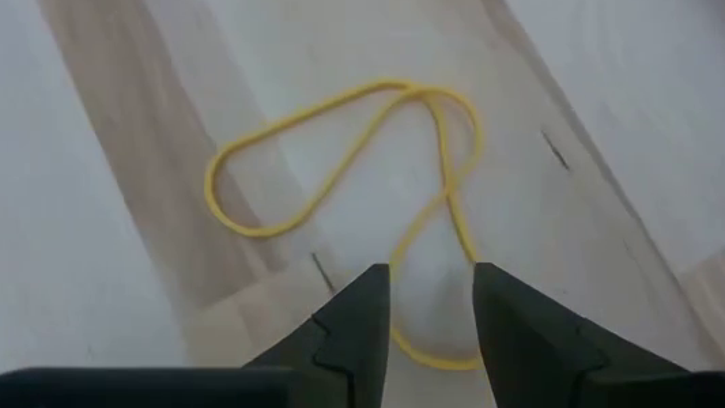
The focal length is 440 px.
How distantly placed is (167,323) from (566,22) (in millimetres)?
151

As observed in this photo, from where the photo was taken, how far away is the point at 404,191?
128 millimetres

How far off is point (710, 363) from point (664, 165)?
0.060 m

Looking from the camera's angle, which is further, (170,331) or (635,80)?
(635,80)

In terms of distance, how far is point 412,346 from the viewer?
0.119 m

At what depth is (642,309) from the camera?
123mm

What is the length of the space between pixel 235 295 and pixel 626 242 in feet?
0.373

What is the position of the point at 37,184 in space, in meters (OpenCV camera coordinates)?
(-0.087, -0.005, 0.123)

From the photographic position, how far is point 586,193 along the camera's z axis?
0.426 feet

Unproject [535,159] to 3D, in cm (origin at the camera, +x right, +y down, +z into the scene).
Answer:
(5.3, -1.3, 13.1)

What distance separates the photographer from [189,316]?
118mm

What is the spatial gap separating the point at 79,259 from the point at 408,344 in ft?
0.295

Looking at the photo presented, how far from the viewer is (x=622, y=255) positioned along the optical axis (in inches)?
4.97

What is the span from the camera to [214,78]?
0.132 m

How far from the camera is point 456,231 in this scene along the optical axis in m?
0.126

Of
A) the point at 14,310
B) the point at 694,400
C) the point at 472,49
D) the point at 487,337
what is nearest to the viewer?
the point at 694,400

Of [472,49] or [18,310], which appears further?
[472,49]

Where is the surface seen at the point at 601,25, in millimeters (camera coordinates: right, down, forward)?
(80, -60, 143)

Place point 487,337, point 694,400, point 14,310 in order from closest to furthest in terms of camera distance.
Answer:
point 694,400 → point 487,337 → point 14,310

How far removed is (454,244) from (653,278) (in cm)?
6.1

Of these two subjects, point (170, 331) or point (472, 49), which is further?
point (472, 49)

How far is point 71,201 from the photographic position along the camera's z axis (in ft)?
0.403

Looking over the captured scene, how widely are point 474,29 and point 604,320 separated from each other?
9.8 centimetres
